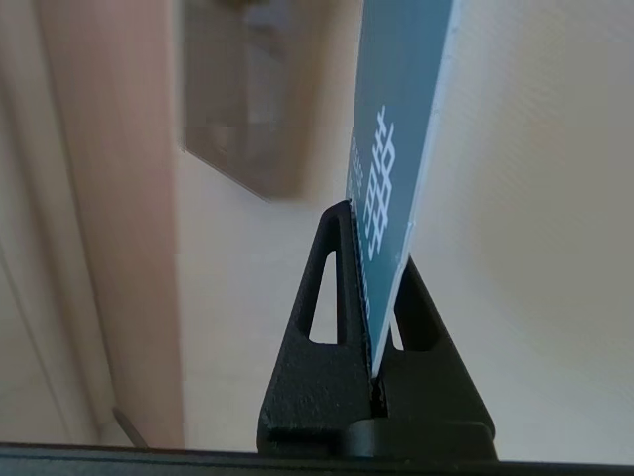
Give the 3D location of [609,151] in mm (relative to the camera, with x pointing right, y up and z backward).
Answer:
(87, 26, -126)

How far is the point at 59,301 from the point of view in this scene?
2.089ft

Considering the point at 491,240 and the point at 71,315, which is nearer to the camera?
the point at 491,240

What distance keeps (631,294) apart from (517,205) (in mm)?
45

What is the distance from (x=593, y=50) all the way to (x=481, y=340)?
115 millimetres

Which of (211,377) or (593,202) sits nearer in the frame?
(593,202)

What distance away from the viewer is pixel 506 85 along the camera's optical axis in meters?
0.14

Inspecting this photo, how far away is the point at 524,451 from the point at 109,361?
77.8 centimetres

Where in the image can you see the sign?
(397, 133)

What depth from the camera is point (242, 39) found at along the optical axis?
18.9cm

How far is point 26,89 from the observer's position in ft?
1.55

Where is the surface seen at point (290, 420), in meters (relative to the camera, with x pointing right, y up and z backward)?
(-0.004, -0.029, -0.068)

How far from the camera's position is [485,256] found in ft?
0.55

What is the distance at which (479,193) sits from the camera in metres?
0.16

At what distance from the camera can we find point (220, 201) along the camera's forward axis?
0.28m

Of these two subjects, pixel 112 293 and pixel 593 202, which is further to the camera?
pixel 112 293

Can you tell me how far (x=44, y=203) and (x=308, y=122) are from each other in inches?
19.73

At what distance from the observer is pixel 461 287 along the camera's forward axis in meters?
0.18
